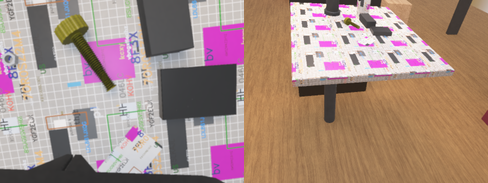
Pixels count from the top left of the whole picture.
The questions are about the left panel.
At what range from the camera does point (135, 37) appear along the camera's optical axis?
9.27 inches

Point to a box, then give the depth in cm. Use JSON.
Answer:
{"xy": [197, 92], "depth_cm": 22.5}

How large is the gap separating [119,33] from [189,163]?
211 millimetres

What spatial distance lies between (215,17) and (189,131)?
159mm

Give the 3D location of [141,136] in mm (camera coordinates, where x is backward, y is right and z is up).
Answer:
(-250, 28, -64)

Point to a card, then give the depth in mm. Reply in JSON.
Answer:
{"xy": [132, 153], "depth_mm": 253}

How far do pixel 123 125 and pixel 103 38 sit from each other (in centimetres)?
12.2

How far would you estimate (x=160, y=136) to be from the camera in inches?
9.93

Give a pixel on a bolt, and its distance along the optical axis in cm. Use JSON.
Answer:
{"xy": [74, 34], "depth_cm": 20.7}

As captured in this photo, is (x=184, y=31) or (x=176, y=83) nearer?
(x=184, y=31)

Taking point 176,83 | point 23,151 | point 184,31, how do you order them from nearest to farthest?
point 184,31
point 176,83
point 23,151

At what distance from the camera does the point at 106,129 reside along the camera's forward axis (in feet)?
0.816

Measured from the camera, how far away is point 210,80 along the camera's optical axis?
22.4 centimetres

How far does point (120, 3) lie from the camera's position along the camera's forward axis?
0.230 metres

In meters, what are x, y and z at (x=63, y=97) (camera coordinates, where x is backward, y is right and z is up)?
(-0.242, -0.081, -0.008)

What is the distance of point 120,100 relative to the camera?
0.803 feet

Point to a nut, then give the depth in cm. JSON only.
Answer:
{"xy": [6, 59], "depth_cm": 23.0}

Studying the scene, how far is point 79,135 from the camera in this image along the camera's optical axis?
249 mm

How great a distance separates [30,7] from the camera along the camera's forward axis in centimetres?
22.8

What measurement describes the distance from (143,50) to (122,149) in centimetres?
14.2
